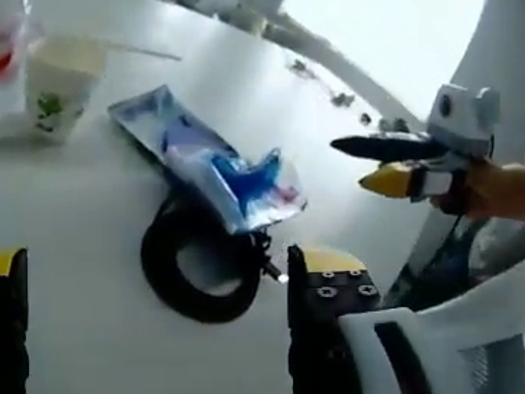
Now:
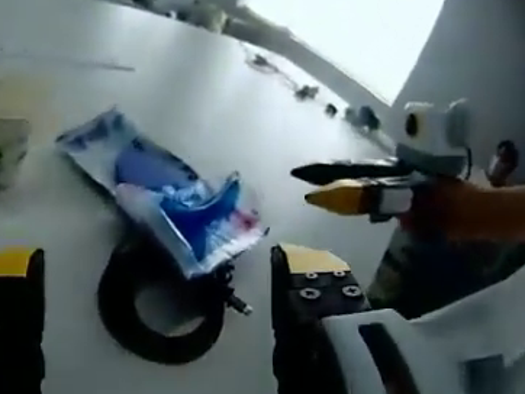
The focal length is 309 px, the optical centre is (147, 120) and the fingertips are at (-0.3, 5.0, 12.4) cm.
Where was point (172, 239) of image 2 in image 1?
[220, 193]
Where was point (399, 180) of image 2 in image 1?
[438, 162]
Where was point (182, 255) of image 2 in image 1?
[227, 210]
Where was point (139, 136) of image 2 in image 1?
[187, 114]
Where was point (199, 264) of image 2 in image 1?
[243, 220]
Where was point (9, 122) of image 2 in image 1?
[76, 74]
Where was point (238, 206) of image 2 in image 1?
[277, 182]
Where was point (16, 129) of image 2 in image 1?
[80, 84]
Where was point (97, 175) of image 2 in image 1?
[147, 142]
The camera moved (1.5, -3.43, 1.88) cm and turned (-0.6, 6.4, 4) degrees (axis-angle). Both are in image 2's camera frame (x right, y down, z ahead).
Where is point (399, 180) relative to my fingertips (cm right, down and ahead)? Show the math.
In image 1: (438, 162)
Lens distortion: too large to triangulate
Estimated depth ≈ 19.9 cm
Right of the camera ≈ 22.0 cm
Down from the camera ≈ 5.2 cm
Offset = (right, down, depth) − fingertips = (22.0, 5.2, 19.9) − (-0.3, 5.0, 12.4) = (22.3, 0.2, 7.5) cm
Between the fingers? no
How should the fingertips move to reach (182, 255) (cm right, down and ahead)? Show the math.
In image 1: (227, 210)
Lens distortion: too large to triangulate
Estimated depth ≈ 19.8 cm
Right of the camera ≈ 2.4 cm
Down from the camera ≈ 9.3 cm
Offset = (right, down, depth) − fingertips = (2.4, 9.3, 19.8) − (-0.3, 5.0, 12.4) = (2.7, 4.3, 7.4) cm
Between the fingers? no
